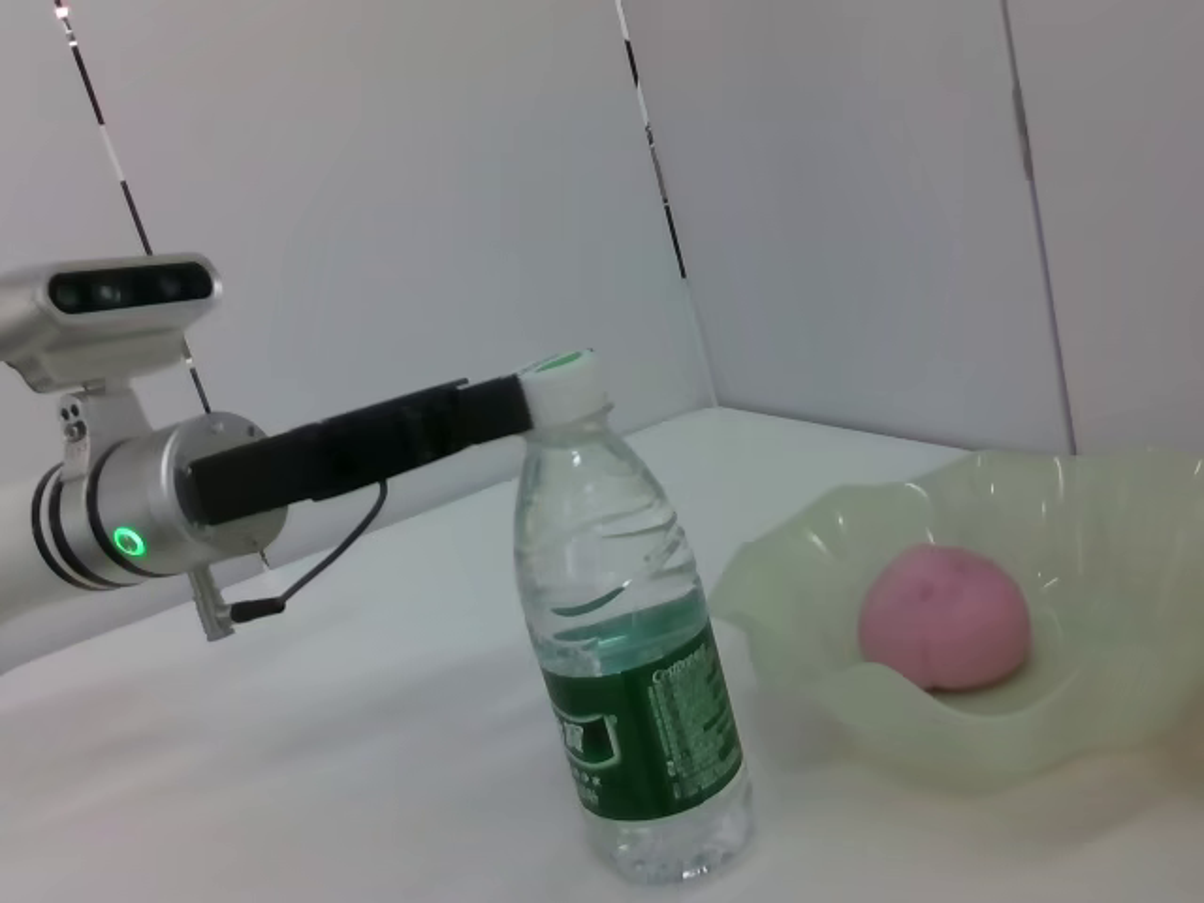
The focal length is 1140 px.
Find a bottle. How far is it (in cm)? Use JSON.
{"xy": [636, 678], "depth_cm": 36.0}
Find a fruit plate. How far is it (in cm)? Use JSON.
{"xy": [811, 602], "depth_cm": 49.8}
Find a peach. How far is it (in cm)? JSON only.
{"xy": [943, 617], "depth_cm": 44.2}
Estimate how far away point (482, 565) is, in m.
0.764
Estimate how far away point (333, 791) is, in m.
0.514
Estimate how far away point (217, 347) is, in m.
0.848
